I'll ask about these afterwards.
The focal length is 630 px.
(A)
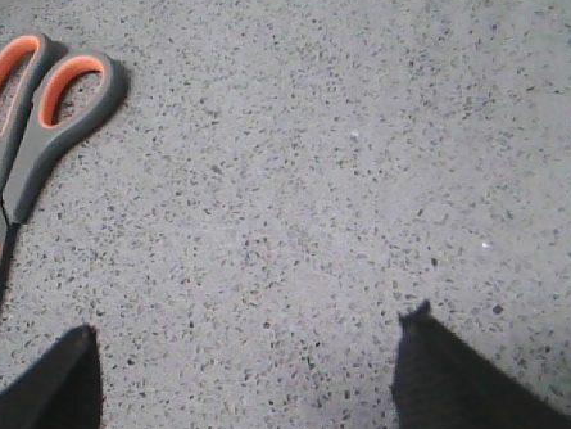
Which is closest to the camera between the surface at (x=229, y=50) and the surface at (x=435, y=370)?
surface at (x=435, y=370)
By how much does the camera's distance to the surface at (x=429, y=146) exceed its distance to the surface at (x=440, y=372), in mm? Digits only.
169
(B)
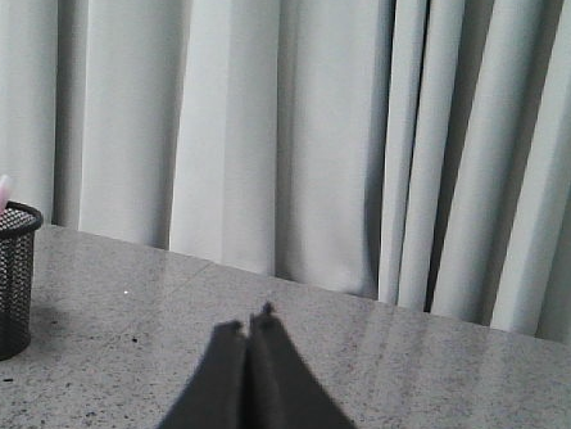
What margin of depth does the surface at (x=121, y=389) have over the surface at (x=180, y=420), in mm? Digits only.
344
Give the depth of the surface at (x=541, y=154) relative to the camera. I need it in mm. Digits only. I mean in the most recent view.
620
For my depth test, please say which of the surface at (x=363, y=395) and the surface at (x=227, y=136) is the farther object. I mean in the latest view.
surface at (x=227, y=136)
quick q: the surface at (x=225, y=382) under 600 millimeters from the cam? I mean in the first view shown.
Yep
